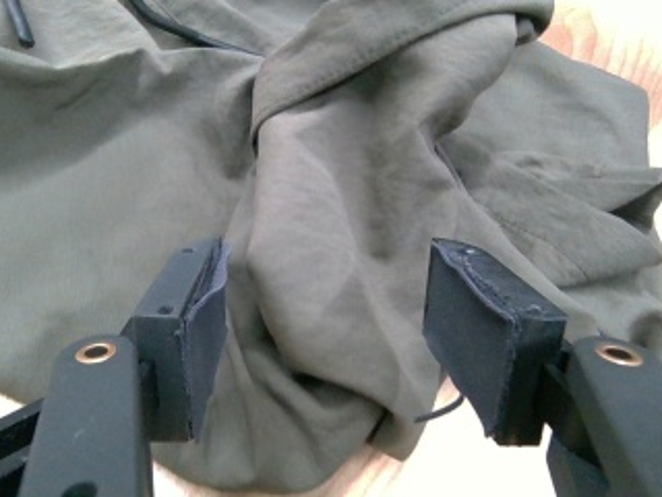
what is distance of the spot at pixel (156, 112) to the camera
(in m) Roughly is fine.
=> 0.18 meters
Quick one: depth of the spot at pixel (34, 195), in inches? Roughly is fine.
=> 6 inches
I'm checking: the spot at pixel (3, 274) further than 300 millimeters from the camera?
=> no
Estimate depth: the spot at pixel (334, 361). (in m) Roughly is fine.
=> 0.10 meters
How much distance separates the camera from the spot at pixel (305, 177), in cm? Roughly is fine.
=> 12 centimeters
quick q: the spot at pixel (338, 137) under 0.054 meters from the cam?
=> no
